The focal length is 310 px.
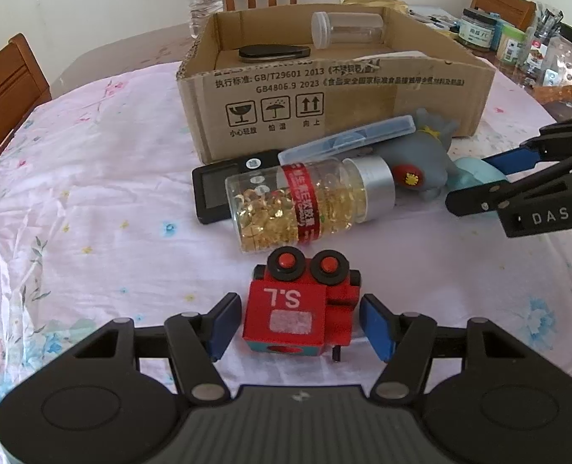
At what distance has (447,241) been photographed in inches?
7.20

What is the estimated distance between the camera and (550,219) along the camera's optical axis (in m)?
0.109

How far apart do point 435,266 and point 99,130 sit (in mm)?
333

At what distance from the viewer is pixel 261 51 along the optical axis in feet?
1.070

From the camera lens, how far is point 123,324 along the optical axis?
8.9cm

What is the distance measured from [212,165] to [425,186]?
147 mm

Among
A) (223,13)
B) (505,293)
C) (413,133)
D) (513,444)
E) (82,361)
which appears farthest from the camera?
(223,13)

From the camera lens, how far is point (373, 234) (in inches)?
7.42

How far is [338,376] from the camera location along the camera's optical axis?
138mm

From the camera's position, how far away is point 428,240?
184 mm

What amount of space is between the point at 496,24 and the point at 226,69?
58.3 centimetres

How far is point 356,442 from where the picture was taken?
0.148 ft

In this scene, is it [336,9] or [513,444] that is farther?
[336,9]

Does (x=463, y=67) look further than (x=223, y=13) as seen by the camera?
No

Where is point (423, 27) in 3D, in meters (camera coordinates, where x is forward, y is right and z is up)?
(0.276, 0.155, 0.235)

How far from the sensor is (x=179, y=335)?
85 mm

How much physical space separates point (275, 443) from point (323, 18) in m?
0.410

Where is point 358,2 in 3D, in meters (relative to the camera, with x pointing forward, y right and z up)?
(0.451, 0.129, 0.422)

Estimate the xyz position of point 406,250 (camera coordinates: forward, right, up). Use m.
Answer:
(0.180, 0.073, -0.012)

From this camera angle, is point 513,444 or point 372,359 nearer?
point 513,444

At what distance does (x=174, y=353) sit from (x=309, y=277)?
0.078m

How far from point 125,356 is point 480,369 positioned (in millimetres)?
91

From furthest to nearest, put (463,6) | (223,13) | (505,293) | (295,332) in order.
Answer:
1. (463,6)
2. (223,13)
3. (505,293)
4. (295,332)
